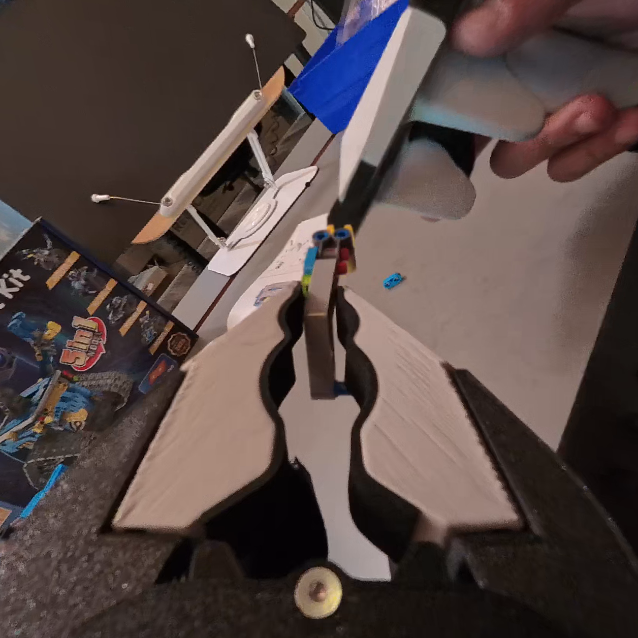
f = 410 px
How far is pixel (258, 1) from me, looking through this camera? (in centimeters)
57.9 centimeters, roughly.
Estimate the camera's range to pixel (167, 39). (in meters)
Approximately 0.550 meters.
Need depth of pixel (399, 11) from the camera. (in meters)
Depth: 0.480 meters.
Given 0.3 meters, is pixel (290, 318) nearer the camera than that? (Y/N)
Y
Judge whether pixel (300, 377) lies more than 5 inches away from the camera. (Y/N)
Y
